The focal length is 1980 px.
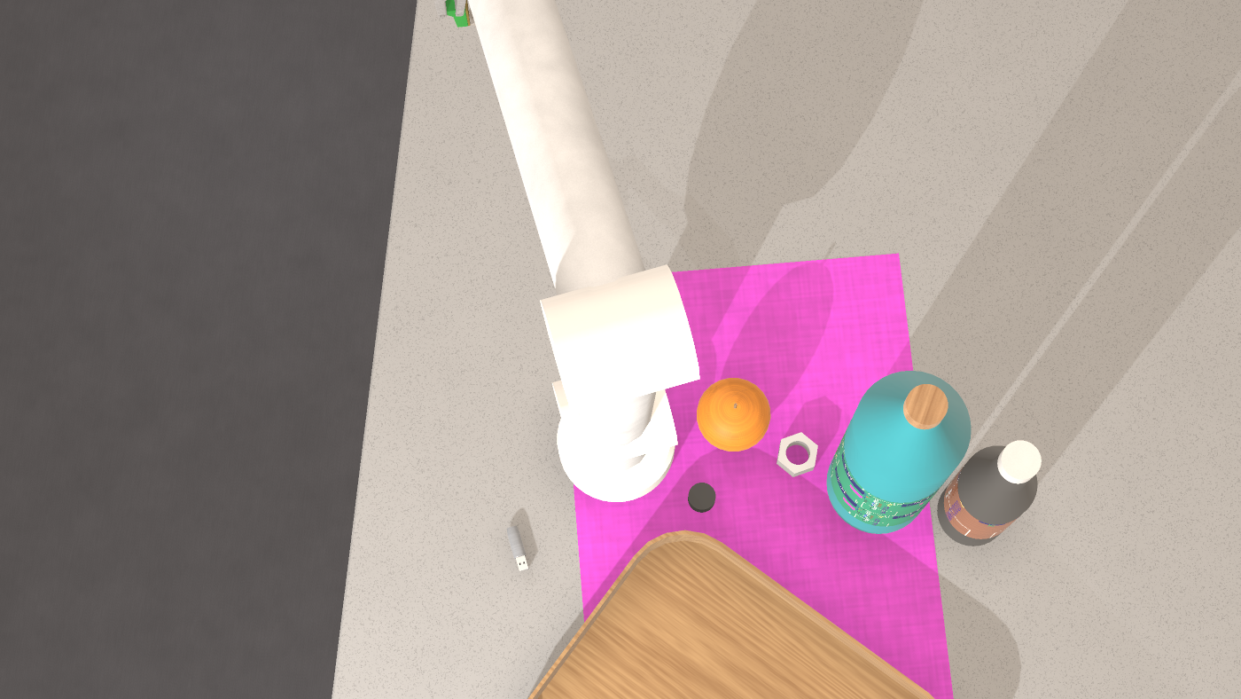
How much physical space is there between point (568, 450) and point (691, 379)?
452 millimetres

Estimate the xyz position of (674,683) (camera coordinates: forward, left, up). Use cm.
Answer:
(167.5, -4.5, -28.2)

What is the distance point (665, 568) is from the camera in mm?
1700

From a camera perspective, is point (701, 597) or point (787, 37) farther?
point (787, 37)

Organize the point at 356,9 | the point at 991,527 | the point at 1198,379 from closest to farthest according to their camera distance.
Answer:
the point at 991,527, the point at 1198,379, the point at 356,9

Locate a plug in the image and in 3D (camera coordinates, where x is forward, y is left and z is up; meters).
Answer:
(518, 547), at (1.699, 0.088, -0.170)

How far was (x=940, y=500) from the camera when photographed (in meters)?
1.695

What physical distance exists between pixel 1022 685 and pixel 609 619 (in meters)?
0.353

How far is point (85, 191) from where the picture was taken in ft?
9.080

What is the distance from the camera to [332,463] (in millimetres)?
2668

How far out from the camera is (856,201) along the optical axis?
1783 mm

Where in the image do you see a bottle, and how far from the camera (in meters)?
(989,492), 1.546 meters

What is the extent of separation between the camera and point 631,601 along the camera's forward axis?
1.693m

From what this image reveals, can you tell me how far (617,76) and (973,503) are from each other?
20.73 inches

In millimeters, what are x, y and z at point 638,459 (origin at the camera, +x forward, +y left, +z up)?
(1672, -15, -92)

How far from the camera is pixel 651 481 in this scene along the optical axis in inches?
66.44

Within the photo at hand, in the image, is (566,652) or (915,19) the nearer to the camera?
(566,652)

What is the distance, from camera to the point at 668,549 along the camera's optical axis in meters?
1.704

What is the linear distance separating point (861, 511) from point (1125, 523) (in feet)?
0.813
